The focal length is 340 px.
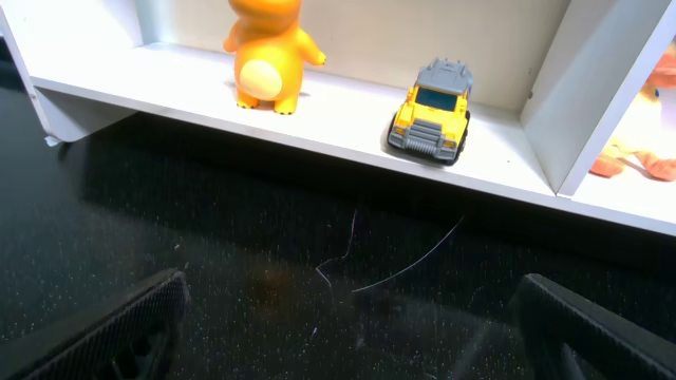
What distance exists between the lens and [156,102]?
336 millimetres

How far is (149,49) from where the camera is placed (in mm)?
474

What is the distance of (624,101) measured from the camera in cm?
22.7

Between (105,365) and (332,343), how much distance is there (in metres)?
0.197

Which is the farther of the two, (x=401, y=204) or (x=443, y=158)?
(x=401, y=204)

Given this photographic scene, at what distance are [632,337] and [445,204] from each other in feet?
1.139

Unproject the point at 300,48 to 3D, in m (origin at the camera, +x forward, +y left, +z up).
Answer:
(0.317, 0.028, 0.133)

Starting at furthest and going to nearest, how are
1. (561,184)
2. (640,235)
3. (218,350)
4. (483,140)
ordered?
(640,235), (483,140), (561,184), (218,350)

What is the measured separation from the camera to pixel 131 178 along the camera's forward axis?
1.238 feet

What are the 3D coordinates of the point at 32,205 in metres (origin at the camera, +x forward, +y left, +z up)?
(0.328, 0.289, -0.014)

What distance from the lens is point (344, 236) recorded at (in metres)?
0.339

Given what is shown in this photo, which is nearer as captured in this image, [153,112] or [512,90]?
[153,112]

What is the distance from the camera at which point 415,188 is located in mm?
418

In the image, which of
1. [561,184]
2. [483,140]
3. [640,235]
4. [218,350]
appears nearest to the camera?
[218,350]

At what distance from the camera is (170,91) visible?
1.180ft

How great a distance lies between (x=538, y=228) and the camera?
37.7 cm

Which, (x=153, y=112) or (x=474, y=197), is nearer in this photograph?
(x=153, y=112)

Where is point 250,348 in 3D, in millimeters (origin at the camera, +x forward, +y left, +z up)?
(236, 55, -109)

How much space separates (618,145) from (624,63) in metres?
0.116

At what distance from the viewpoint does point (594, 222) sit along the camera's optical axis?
39.0 cm

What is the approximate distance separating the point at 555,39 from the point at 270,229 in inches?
14.05

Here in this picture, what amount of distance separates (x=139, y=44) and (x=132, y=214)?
0.935ft

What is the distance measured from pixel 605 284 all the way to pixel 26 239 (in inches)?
20.64
